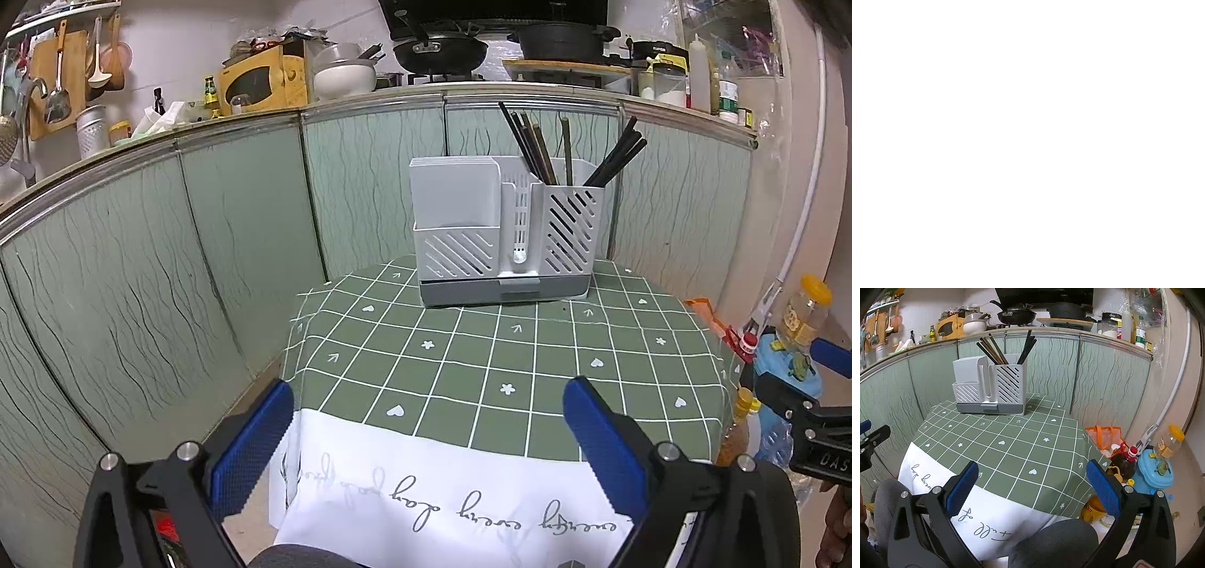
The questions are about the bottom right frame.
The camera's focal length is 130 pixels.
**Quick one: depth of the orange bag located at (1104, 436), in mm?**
673 mm

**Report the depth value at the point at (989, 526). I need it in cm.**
16.4 cm

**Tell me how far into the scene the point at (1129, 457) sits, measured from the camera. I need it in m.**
0.478 m

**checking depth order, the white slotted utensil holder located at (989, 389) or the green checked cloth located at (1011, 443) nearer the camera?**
the green checked cloth

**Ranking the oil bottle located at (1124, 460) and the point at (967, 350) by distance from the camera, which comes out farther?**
the point at (967, 350)

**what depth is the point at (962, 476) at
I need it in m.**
0.081 m

